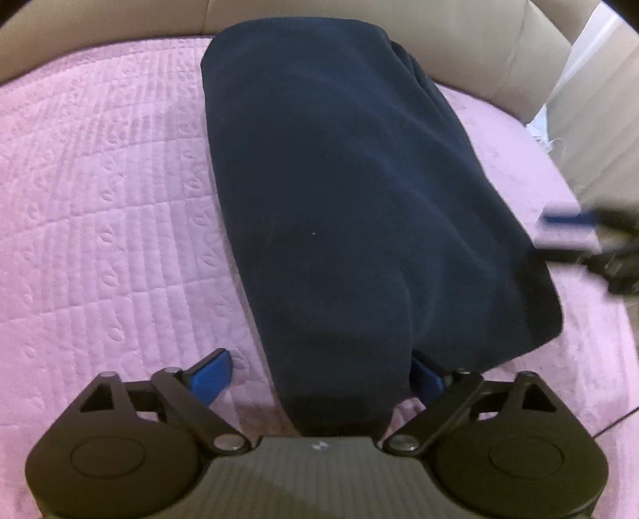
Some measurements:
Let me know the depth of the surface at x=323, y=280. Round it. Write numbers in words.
eleven centimetres
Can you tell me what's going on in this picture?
A gripper with two dark jaws is reaching towards a dark piece of folded fabric lying on a pink cover, with part of another gripper blurred at the right.
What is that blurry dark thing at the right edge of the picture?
It looks like part of another robotic gripper, with a blue patch on one of its fingers.
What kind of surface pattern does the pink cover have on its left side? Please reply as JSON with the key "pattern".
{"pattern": "quilted lines with small stitched motifs"}
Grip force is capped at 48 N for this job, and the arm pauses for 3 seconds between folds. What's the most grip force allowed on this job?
The grip force is capped at 48 N.
